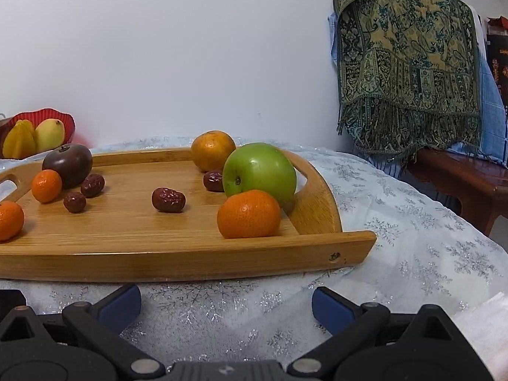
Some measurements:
Operator: Which vertical line of a 3x3 composition grid lies farther from the patterned shawl: left or right?
A. right
B. left
Robot: B
Operator: Dragging the bamboo tray near (107,250) to the right in the image: toward the centre or away from the centre?
A. away from the centre
B. toward the centre
Robot: B
Operator: Should the operator aim the camera further right or left to push the bamboo tray near (107,250) out of the frame sooner?
A. right
B. left
Robot: A
Operator: If the patterned shawl started tipping sideways toward the green apple, which side of the patterned shawl, right or left as the camera sees it, would need a brace?
A. left
B. right
Robot: A
Operator: If the patterned shawl were put where the dark purple fruit near (167,200) is and the dark purple fruit near (167,200) where the patterned shawl is, would the dark purple fruit near (167,200) be moving toward the camera?
A. yes
B. no
Robot: B
Operator: After a 180-degree roll of the camera about its lens axis, is the green apple pictured to the left or right of the dark purple fruit near (167,200)?
A. right
B. left
Robot: B
